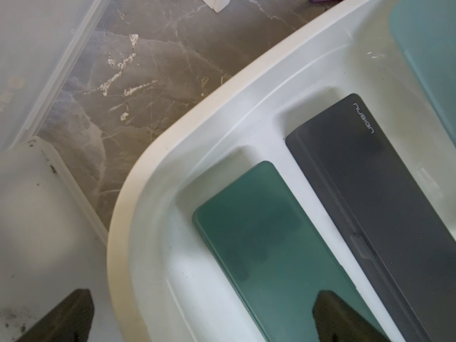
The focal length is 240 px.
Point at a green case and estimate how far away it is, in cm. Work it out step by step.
Position in the image: (273, 254)
Edges: (245, 305), (330, 251)
Size in the image = sqrt((330 - 245)**2 + (305 - 251)**2) = 101 px
True size ~ 7.1 cm
Depth = focal length * true size / size in the image = 240 * 7.1 / 101 = 16.9 cm
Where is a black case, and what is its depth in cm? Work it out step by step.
Position in the image: (437, 298)
Edges: (359, 263), (435, 212)
Size in the image = sqrt((435 - 359)**2 + (263 - 212)**2) = 92 px
True size ~ 7.4 cm
Depth = focal length * true size / size in the image = 240 * 7.4 / 92 = 19.3 cm
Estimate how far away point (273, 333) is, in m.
0.152
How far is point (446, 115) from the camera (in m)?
0.159
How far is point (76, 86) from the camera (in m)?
0.188
